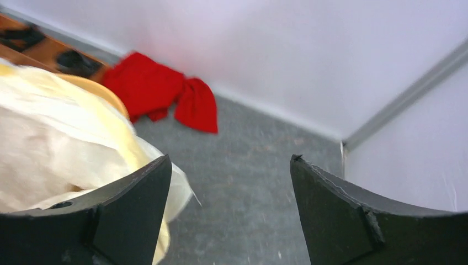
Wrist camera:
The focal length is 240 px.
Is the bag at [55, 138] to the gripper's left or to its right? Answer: The bag at [55, 138]? left.
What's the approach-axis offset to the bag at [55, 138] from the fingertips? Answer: Close to 7.2 centimetres.
